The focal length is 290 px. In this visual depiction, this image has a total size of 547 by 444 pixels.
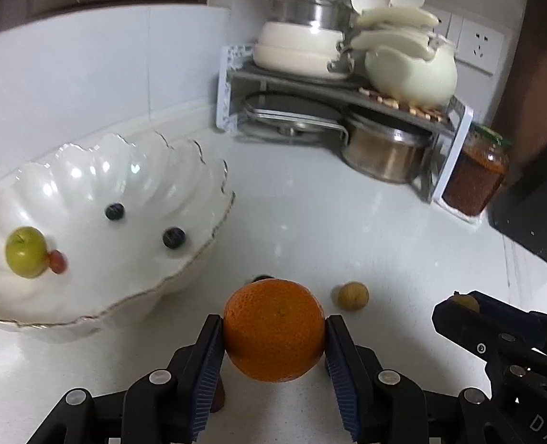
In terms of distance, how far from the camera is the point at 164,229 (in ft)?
0.947

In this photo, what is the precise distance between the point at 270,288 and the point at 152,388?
0.059m

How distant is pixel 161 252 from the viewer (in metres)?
0.264

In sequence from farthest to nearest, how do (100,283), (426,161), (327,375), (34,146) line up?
(426,161) → (34,146) → (100,283) → (327,375)

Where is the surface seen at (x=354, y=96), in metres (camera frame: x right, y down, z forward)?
(0.115, -0.183, 0.388)

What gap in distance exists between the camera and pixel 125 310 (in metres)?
0.155

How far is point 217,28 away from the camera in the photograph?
1.502ft

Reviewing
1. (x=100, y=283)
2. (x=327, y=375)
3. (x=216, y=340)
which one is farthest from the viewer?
(x=100, y=283)

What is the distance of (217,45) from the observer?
481 mm

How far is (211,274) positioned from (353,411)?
0.697 ft

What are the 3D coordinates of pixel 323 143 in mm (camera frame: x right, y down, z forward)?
(98, -155, 555)

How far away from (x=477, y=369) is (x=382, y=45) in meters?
0.411

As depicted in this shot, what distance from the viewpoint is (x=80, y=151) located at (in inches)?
12.16

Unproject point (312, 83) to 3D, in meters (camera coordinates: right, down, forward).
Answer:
(0.059, -0.210, 0.408)

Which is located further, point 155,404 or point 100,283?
point 100,283

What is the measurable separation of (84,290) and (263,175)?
0.284 metres

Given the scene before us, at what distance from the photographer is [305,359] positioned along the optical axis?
0.322 ft

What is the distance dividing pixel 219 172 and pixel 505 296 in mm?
373

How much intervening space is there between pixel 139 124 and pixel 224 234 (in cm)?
26.4

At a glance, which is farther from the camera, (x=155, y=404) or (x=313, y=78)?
(x=313, y=78)

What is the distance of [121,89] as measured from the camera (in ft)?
1.202

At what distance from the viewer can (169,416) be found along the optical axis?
5.9cm

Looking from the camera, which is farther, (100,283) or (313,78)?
(313,78)
